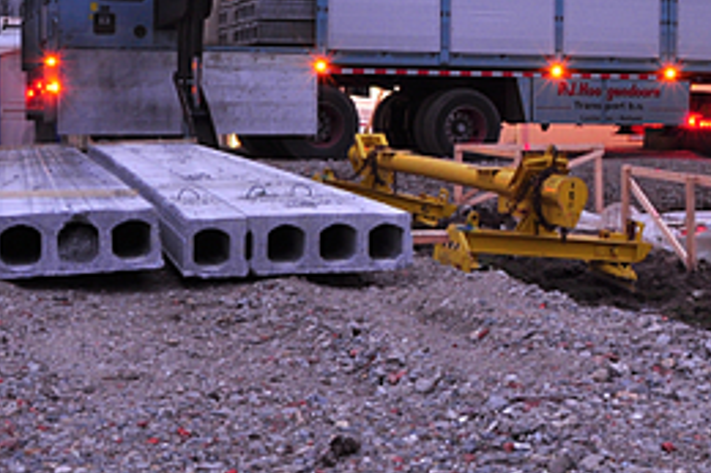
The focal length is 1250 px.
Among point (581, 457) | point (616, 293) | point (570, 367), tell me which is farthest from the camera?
point (616, 293)

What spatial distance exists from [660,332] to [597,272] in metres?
3.20

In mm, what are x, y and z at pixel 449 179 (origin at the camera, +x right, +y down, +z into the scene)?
(764, -463, 10115)

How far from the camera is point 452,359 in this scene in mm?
5929

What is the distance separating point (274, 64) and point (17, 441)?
41.5 feet

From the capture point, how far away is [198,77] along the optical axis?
1640cm

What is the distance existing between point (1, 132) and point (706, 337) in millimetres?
18346

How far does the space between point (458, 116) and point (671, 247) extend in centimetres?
825

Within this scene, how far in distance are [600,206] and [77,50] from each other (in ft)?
23.4

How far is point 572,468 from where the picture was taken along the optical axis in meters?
4.45

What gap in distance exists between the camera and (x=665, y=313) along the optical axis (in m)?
9.04

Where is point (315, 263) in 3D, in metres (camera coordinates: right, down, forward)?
(-0.23, 0.16, 7.75)

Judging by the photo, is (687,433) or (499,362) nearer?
(687,433)

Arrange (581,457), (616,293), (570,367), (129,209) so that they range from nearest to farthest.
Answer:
1. (581,457)
2. (570,367)
3. (129,209)
4. (616,293)

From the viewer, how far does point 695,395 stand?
213 inches

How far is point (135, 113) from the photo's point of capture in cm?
1596

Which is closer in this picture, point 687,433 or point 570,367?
point 687,433

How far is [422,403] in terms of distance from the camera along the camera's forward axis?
5.34 meters

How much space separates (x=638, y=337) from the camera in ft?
21.2

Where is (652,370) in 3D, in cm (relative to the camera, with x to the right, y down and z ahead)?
(137, 62, 575)

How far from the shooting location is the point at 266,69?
56.2 ft

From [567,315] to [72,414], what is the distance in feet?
9.76

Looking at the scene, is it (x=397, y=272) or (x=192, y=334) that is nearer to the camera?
(x=192, y=334)
